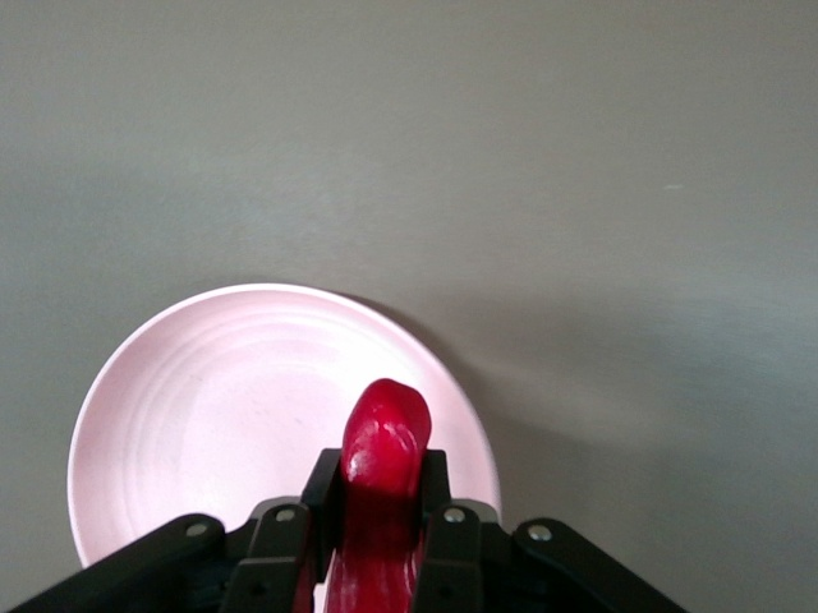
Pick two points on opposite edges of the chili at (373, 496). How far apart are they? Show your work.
Actual span ≈ 2.1 cm
Opposite edges: (341, 493), (417, 501)
Apparent span = sqrt((417 - 341)^2 + (501 - 493)^2) = 76 px
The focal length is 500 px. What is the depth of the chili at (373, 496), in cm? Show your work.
Distance = focal length * actual span / apparent span = 500 * 2.1 / 76 = 13.8 cm
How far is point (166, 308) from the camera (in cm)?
24.5
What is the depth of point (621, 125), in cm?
22.0
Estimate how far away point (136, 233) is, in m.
0.244
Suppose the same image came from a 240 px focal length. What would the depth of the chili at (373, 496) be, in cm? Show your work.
Distance = focal length * actual span / apparent span = 240 * 2.1 / 76 = 6.6 cm
